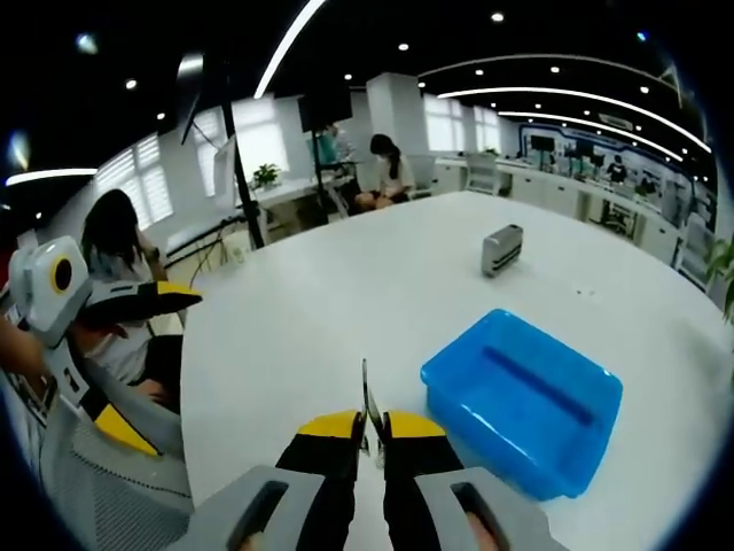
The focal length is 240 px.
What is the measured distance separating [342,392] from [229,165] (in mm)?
662

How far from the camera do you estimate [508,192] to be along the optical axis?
2.301 m

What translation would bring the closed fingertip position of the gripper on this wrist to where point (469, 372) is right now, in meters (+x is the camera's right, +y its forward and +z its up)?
(0.098, 0.100, -0.018)

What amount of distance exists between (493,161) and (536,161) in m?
2.882

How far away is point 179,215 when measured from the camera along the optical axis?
2.932 m

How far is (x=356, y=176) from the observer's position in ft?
7.513

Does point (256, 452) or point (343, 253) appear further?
point (343, 253)

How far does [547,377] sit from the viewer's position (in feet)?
0.610

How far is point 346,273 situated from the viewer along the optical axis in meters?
0.441

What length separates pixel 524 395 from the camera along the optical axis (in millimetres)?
188

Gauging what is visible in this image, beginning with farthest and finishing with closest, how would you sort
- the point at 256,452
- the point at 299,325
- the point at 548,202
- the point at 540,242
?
1. the point at 548,202
2. the point at 540,242
3. the point at 299,325
4. the point at 256,452

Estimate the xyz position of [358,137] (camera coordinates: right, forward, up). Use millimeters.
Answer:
(-209, 3836, 2927)

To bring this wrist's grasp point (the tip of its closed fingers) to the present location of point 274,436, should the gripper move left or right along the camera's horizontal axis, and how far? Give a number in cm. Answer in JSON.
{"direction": "left", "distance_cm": 9.4}

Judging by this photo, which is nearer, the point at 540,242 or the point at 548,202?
the point at 540,242

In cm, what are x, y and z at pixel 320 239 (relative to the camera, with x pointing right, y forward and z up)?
(-13.0, 62.5, 14.7)

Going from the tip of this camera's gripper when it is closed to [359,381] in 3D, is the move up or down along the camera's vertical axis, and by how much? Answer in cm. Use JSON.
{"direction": "down", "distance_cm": 2.8}

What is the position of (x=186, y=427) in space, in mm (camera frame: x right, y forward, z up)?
(-211, 189, -153)

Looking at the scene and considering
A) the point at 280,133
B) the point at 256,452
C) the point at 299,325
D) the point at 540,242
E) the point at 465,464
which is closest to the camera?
the point at 465,464

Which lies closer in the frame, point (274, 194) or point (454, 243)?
point (454, 243)

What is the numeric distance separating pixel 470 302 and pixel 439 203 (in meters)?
0.606

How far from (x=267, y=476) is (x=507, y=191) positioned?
10.134 ft

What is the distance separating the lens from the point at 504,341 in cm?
22.6

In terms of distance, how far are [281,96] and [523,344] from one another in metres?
4.693

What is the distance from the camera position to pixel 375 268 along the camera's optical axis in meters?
0.444

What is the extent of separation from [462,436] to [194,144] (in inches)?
180.05

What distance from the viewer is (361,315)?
1.098 feet

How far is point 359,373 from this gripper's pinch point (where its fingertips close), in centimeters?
12.7
